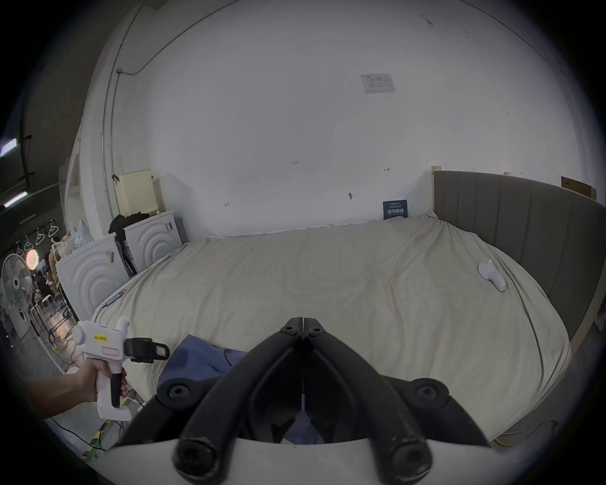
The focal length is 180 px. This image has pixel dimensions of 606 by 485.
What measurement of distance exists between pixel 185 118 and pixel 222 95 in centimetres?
46.2

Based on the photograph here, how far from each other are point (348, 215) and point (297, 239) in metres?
0.449

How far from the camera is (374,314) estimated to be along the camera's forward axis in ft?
1.283

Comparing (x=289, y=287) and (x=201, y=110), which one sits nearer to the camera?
(x=289, y=287)

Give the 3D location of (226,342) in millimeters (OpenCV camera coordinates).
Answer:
(-192, 248, 378)

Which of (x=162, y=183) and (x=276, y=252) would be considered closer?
(x=276, y=252)

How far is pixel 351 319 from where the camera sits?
15.62 inches

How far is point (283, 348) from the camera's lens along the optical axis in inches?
3.00

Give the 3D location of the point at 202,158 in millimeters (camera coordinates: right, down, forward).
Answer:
(-880, -734, 1303)

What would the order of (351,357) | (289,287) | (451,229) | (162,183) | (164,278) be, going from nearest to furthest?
(351,357) < (289,287) < (451,229) < (164,278) < (162,183)

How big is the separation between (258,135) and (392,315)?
1359 mm

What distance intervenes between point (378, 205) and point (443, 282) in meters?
0.846

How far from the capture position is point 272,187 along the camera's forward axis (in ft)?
4.196

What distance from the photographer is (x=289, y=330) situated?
9.6 centimetres

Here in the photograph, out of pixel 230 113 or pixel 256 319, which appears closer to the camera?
pixel 256 319

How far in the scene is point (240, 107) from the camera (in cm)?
108.7

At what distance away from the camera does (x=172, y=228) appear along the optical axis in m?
1.413

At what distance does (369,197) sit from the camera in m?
1.158

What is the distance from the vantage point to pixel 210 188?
1.393 m

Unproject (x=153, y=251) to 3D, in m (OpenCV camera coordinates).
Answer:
(-1.273, 0.071, 1.188)

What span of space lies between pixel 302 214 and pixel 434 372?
1.204 metres

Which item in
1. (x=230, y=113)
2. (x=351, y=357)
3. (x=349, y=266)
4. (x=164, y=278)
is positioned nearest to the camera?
(x=351, y=357)

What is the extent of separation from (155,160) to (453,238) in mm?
2585
